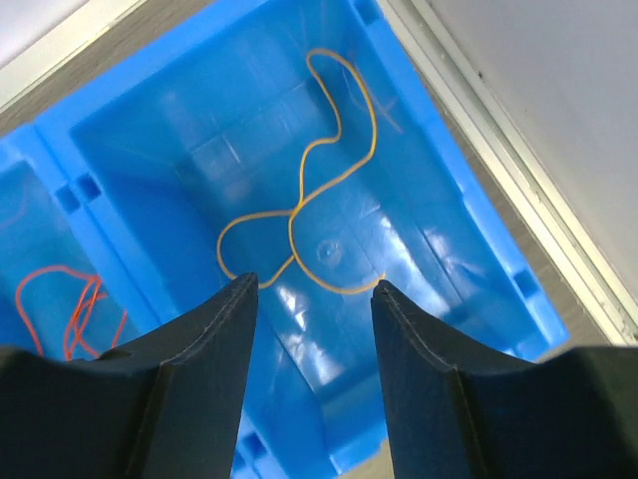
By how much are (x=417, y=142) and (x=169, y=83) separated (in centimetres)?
11.7

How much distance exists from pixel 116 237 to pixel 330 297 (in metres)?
0.151

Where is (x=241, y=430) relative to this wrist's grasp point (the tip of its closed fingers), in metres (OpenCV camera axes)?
(-0.032, 0.066, 0.021)

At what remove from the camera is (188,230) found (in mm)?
228

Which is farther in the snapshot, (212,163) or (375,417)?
(212,163)

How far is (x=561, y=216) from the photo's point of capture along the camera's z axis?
0.280 m

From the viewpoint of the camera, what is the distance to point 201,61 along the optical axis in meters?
0.174

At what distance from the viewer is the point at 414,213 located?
258mm

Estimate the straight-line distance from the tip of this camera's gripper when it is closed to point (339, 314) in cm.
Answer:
13.4

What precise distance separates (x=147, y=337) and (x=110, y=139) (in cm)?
13.3

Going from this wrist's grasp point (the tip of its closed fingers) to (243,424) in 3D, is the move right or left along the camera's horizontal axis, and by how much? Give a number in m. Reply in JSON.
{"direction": "left", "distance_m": 0.031}

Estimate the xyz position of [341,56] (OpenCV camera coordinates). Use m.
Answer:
(0.011, -0.098, 0.208)

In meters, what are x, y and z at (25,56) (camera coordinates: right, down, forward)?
(-0.212, -0.131, 0.277)

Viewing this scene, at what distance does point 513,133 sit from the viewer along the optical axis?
0.940 feet

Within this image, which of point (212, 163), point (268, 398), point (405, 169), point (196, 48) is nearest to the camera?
point (196, 48)

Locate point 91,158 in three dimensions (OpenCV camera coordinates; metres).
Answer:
(-0.100, -0.035, 0.168)

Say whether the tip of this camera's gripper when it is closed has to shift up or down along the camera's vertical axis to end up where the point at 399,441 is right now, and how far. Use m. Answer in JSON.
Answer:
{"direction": "down", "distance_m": 0.033}

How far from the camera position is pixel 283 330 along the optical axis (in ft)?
0.902

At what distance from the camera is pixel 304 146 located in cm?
27.1

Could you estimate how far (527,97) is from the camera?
0.261m

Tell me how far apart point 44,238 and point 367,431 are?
24.4cm

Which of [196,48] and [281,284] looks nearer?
[196,48]

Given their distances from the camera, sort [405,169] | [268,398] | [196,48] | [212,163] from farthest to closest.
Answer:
[212,163]
[405,169]
[268,398]
[196,48]

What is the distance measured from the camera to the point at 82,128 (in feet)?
0.547

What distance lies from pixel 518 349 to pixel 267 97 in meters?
0.213

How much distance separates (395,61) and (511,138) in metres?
0.160
